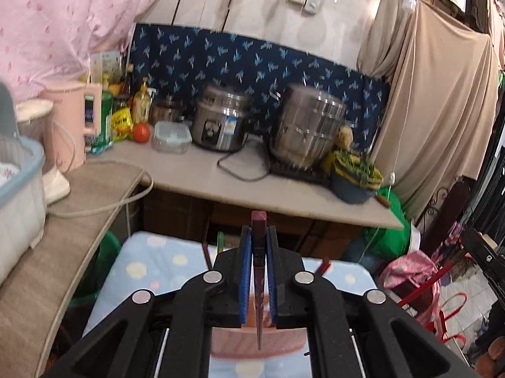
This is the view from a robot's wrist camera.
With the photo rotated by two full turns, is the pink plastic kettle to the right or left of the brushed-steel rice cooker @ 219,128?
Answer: left
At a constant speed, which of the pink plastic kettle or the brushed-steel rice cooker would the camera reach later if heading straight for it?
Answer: the brushed-steel rice cooker
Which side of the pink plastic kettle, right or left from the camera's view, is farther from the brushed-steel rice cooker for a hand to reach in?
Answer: left
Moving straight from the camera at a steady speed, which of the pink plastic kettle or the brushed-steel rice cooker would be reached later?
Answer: the brushed-steel rice cooker
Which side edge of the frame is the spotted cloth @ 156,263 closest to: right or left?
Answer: left
